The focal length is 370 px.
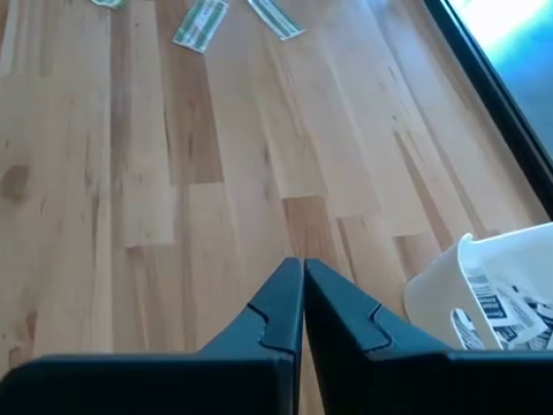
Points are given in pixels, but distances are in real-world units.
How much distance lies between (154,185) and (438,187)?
26.1cm

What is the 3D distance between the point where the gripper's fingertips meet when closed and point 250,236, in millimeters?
183

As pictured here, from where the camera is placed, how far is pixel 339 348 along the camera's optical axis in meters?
0.069

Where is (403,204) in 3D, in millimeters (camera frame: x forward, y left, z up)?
(342, -115, 3)

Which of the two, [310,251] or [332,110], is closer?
[310,251]

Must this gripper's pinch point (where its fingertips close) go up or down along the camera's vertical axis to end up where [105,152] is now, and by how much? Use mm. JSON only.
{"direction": "up", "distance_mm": 63}

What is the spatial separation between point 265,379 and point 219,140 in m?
0.305

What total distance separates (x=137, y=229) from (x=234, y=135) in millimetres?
120

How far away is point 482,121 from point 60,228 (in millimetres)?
434

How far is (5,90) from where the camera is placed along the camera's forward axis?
30.0 centimetres

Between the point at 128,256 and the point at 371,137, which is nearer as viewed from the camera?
the point at 128,256

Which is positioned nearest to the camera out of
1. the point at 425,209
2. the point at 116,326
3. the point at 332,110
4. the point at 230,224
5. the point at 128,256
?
the point at 116,326

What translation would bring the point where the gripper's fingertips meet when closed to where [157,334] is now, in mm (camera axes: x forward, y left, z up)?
(133, 87, -64)

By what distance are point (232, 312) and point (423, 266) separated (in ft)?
0.544

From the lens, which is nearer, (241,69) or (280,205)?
(280,205)

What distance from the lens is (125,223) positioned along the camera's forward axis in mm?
272

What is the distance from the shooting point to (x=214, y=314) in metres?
0.257

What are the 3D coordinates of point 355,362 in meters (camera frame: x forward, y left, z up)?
(0.061, -0.013, -0.025)

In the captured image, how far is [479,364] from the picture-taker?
0.116 feet

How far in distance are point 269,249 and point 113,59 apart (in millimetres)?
229

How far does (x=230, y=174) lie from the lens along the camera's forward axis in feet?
1.027

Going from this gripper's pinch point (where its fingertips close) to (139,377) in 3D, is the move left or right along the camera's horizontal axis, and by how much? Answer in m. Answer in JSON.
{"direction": "left", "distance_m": 0.022}

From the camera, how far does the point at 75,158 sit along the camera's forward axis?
287mm

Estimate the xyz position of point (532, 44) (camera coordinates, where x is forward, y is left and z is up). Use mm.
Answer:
(2247, -1533, 977)

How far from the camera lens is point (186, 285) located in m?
0.261

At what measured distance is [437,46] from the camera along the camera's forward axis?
477 millimetres

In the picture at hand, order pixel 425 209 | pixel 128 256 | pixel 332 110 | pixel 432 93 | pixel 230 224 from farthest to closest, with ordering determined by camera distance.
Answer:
pixel 432 93 > pixel 332 110 > pixel 425 209 > pixel 230 224 > pixel 128 256
